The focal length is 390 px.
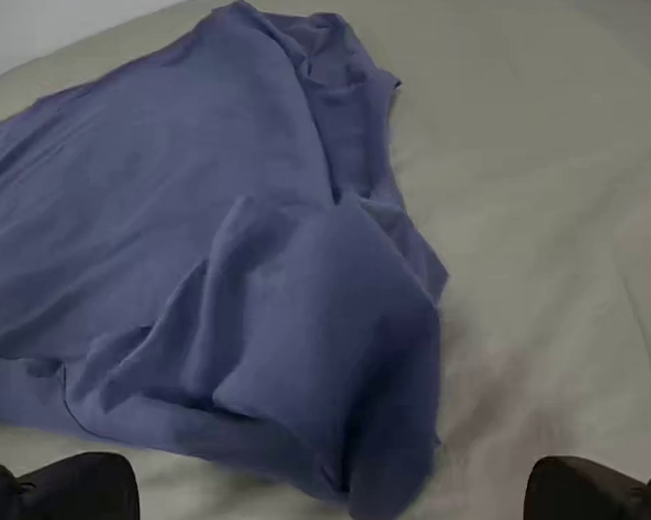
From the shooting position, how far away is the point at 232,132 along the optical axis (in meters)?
0.288

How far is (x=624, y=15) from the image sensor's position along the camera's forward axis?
0.403m

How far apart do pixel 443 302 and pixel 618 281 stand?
10.3 centimetres

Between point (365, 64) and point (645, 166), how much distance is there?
0.249m

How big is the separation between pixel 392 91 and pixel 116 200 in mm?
232

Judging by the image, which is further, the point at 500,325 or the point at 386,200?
the point at 386,200

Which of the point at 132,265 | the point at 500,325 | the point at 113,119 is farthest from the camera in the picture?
the point at 113,119

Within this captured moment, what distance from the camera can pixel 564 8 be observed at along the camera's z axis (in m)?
0.431

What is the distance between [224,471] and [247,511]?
0.020 m

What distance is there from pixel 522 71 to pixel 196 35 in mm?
360

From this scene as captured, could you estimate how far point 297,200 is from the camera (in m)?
0.226

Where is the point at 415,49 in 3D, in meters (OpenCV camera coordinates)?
(0.091, -0.218, 0.356)

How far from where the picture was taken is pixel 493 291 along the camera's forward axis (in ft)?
0.586

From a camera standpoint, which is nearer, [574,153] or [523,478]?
[523,478]

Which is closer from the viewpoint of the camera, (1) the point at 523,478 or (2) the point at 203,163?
(1) the point at 523,478

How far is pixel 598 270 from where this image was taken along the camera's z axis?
175 millimetres

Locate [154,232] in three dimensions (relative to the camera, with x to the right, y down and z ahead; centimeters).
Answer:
(-10.9, -1.8, 23.2)

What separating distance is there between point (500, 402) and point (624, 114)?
0.278 meters

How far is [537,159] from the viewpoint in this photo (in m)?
0.230

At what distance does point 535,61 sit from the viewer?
317 mm

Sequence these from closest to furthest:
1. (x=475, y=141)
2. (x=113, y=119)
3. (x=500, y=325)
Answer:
(x=500, y=325)
(x=475, y=141)
(x=113, y=119)

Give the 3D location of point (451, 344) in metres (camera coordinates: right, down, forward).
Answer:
(0.057, 0.038, 0.166)

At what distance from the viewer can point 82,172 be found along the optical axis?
30.1cm
